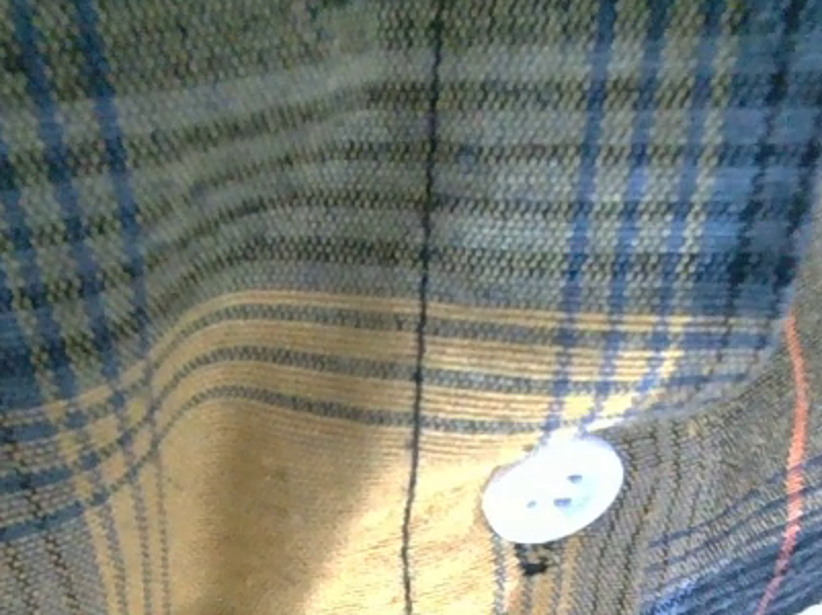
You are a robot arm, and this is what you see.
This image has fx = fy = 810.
To look directly at the white button located at [544, 499], should a person sharing the camera's viewpoint turn left or right? Format: JSON
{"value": "right"}
Which way should the white button located at [544, 499] slide to get closer to the centre of the photo, right or left? Format: JSON
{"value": "left"}
